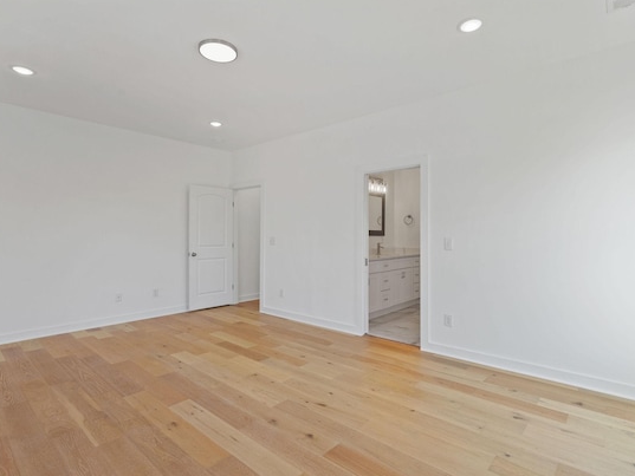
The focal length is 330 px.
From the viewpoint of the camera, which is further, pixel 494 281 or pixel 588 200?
pixel 494 281

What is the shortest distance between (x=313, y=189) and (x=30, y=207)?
133 inches

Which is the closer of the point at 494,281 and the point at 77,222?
the point at 494,281

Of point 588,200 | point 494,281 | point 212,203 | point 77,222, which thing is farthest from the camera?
point 212,203

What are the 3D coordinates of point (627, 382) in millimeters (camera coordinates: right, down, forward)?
(2312, 1075, 2386)

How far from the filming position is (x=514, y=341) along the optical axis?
2871 mm

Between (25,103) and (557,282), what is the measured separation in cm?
567

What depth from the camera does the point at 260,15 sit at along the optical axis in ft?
7.07

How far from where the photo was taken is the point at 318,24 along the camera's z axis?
2221mm

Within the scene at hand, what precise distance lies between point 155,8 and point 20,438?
276 centimetres

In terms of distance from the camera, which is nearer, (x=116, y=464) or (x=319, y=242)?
(x=116, y=464)

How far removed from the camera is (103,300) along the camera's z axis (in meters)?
4.40

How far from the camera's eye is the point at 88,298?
14.0 ft

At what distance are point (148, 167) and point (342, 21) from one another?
12.3ft

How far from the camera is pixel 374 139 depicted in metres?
3.85

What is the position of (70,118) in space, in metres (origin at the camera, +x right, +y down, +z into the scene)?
(-3.08, -1.49, 4.13)

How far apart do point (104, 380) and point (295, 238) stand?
2.71m

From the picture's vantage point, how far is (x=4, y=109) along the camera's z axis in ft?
12.2

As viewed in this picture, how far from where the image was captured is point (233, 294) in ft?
19.0

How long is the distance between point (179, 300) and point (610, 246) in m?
5.24

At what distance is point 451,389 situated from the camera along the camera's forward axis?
8.35 feet

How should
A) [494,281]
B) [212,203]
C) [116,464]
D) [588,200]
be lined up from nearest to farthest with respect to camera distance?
1. [116,464]
2. [588,200]
3. [494,281]
4. [212,203]

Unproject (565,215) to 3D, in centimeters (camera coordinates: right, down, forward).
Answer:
(204, -18, 262)
